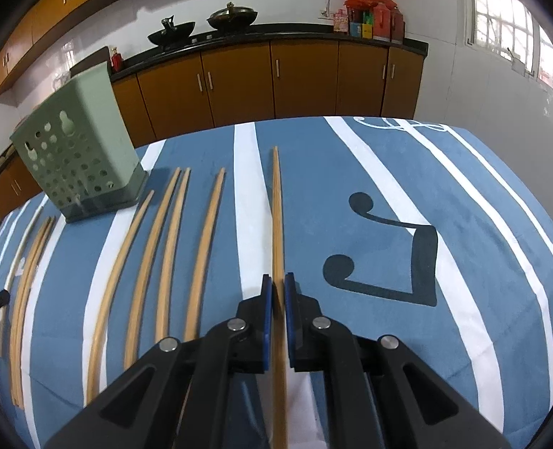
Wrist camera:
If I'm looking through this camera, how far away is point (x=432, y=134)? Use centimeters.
Around 28.7 centimeters
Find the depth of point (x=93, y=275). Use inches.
Around 5.5 inches
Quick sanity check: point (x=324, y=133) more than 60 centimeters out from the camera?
No
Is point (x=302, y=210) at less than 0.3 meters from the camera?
Yes
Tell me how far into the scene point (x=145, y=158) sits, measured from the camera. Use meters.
Around 0.255 meters
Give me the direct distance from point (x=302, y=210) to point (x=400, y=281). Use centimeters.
Around 9.3 centimeters
